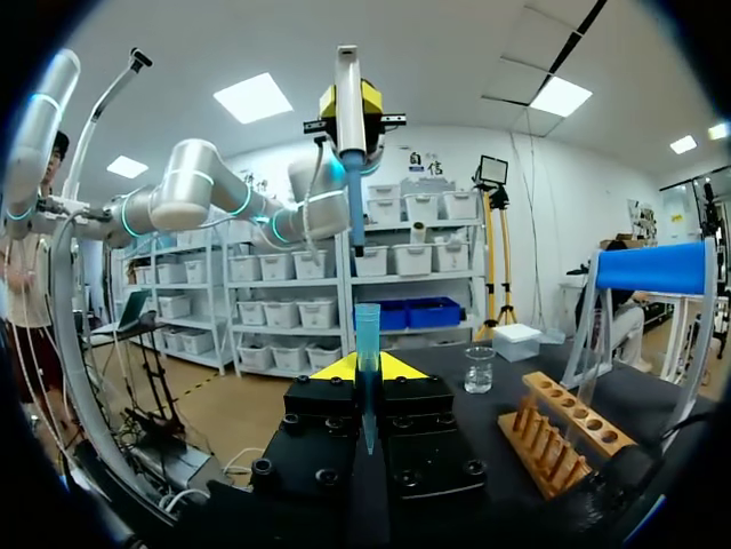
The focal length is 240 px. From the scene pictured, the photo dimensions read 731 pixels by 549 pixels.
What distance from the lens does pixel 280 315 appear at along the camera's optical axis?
1966mm

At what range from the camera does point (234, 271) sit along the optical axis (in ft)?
6.643

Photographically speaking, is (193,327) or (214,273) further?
(193,327)

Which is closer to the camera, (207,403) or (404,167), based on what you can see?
(207,403)

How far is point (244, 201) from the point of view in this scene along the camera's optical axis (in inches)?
22.96

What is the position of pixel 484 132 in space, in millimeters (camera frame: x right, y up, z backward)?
(1363, 1606, -2311)

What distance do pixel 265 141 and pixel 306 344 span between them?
2378mm

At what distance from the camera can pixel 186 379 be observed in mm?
1729

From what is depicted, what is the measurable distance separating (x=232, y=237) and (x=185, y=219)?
191.6 centimetres

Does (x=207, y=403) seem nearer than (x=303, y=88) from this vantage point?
Yes

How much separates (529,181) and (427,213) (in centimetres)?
155.0

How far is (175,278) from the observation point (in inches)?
86.78

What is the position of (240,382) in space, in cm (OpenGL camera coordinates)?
(-124.6, -110.6, -188.1)

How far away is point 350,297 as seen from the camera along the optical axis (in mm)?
1907

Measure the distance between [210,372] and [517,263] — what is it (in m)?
3.530

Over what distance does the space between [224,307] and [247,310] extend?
0.730 m

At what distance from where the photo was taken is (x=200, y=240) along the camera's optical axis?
2.074 meters

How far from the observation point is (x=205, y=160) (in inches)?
15.24

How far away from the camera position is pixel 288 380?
6.682ft

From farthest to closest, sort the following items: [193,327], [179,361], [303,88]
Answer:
[193,327]
[179,361]
[303,88]

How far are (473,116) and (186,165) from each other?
9.001 feet

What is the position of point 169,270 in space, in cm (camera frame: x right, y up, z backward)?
(-236.9, -3.9, -211.8)

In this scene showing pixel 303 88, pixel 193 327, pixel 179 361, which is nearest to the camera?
pixel 303 88
